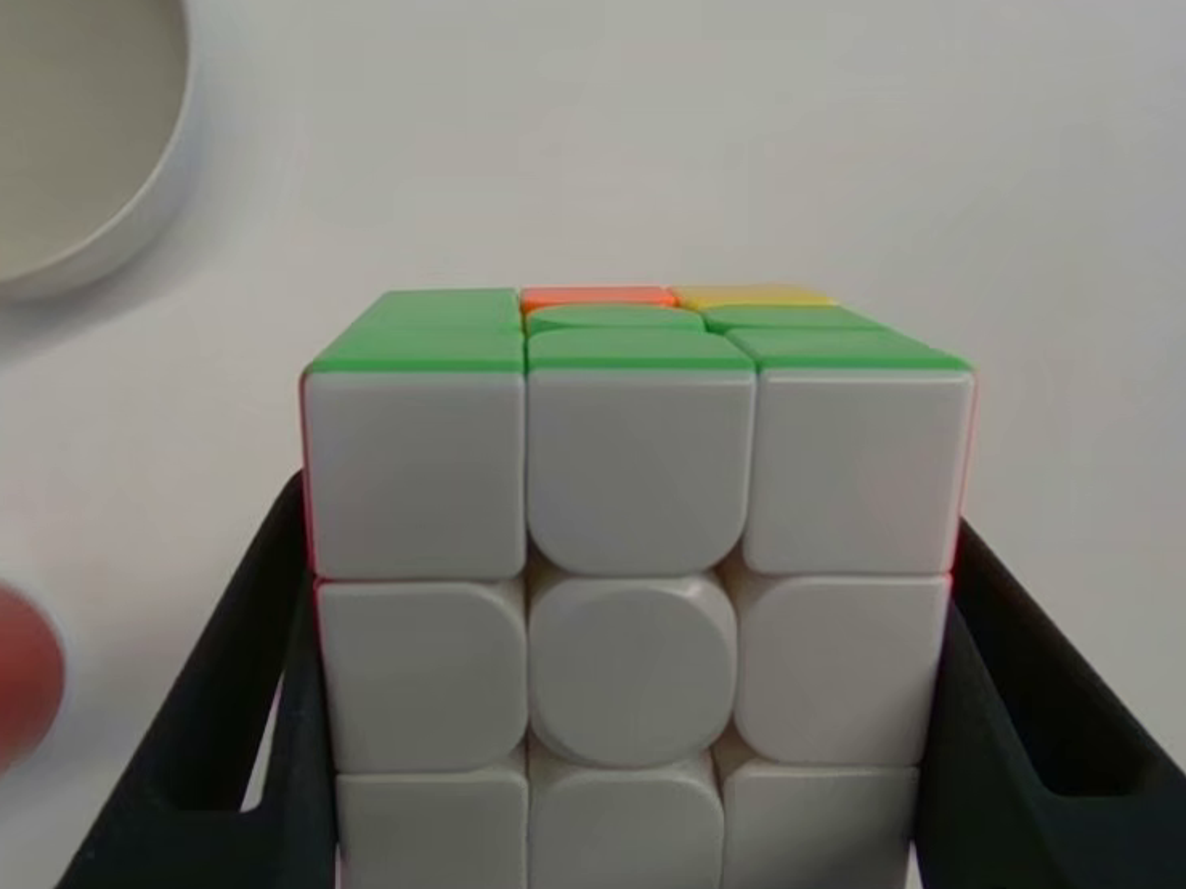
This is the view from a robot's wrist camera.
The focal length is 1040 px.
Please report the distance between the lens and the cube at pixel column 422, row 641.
9.9 centimetres.
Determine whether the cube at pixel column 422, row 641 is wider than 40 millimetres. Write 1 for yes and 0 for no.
0
